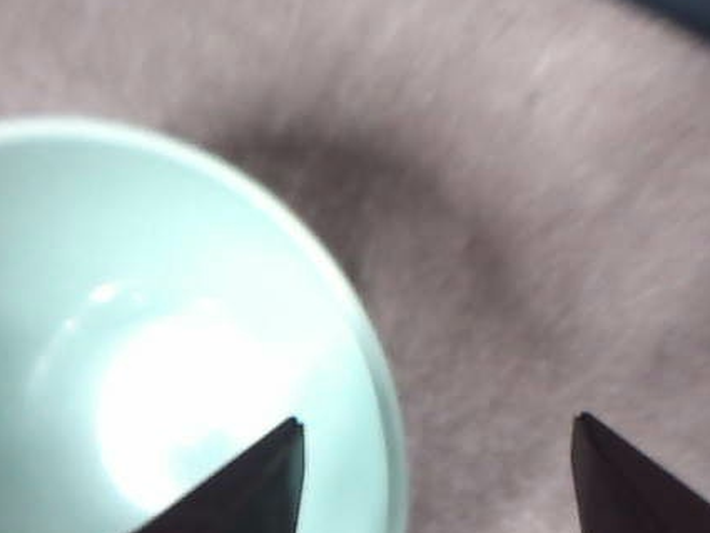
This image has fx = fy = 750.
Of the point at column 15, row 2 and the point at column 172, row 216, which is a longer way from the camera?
the point at column 15, row 2
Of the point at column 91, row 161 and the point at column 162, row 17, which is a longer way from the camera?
the point at column 162, row 17
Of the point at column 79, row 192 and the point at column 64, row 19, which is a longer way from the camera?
the point at column 64, row 19
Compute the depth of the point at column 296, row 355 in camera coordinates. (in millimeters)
165 millimeters
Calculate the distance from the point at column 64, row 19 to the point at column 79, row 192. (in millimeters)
64 millimeters
